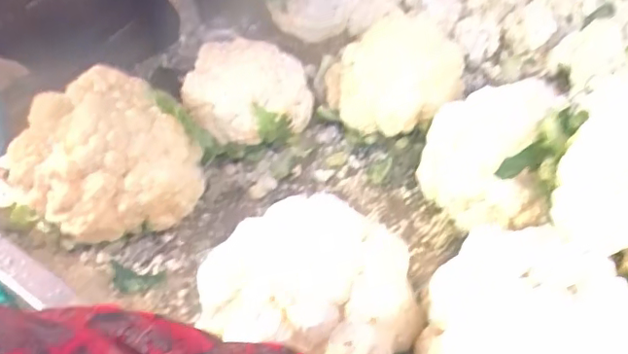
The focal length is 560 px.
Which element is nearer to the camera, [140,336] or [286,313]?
[140,336]

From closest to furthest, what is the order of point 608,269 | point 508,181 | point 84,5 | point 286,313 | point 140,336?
point 140,336, point 286,313, point 608,269, point 508,181, point 84,5

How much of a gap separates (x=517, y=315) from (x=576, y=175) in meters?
0.138

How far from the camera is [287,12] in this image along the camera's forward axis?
0.881 metres

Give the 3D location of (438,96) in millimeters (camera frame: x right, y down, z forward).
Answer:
(153, -99, 693)

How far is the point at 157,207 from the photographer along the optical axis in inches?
23.98

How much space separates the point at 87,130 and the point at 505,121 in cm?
42.2

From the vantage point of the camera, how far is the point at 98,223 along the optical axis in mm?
586

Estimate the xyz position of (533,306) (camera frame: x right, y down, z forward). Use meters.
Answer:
(0.165, 0.098, 0.425)

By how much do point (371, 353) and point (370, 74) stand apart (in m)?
0.392

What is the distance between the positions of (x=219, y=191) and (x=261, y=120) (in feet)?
0.360

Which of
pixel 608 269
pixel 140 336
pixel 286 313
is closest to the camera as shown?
pixel 140 336

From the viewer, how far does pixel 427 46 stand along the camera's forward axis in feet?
2.274

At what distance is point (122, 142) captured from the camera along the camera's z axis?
0.580m

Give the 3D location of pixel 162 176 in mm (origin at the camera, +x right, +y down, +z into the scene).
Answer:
(-157, -1, 585)

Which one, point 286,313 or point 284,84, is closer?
point 286,313

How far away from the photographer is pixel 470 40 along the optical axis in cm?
91.0

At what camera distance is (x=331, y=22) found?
3.069 ft

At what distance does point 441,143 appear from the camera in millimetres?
633

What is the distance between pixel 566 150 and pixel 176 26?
781 millimetres

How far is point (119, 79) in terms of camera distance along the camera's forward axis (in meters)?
0.636

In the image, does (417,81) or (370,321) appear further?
(417,81)

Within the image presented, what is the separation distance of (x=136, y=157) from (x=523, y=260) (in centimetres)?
38.6
